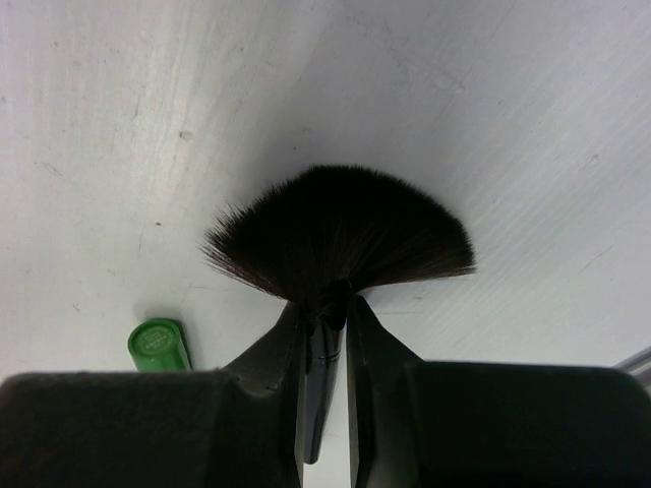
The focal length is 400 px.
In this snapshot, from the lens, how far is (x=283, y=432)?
6.2 cm

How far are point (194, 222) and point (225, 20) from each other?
0.059 m

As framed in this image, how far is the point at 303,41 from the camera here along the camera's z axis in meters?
0.090

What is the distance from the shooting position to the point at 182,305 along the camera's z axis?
0.495ft

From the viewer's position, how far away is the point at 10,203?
0.396ft

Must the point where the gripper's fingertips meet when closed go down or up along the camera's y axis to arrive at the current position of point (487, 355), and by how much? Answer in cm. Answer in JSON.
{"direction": "down", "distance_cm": 2.3}

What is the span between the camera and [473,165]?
0.110 m

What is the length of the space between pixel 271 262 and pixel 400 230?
0.139 feet

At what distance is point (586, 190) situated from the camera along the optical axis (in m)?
0.115

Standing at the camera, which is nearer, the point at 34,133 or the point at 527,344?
the point at 34,133

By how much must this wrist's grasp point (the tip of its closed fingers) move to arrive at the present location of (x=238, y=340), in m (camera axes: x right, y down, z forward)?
(-0.036, 0.015, 0.016)

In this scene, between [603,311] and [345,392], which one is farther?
[345,392]

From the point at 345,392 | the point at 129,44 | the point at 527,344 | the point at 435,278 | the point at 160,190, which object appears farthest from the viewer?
the point at 345,392

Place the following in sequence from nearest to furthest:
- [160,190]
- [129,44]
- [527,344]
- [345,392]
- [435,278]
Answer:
[129,44] → [160,190] → [435,278] → [527,344] → [345,392]

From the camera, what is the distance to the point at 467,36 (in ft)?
0.291

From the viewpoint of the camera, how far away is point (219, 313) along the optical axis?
15.4 centimetres

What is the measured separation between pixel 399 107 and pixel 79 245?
0.364 feet

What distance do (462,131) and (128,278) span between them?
120 mm

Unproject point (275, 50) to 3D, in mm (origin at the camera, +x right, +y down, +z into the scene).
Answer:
(-13, -45, 91)

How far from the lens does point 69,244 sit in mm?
131

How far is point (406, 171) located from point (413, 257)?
3.2cm

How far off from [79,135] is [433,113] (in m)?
0.093

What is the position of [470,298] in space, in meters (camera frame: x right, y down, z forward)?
(0.051, 0.019, 0.146)

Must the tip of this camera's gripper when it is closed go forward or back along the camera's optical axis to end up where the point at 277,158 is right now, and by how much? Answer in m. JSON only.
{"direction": "back", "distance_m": 0.039}

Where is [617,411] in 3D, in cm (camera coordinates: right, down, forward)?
(2.3, 1.3, 3.2)

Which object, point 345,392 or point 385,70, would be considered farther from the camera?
point 345,392

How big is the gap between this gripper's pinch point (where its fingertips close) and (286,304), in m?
0.018
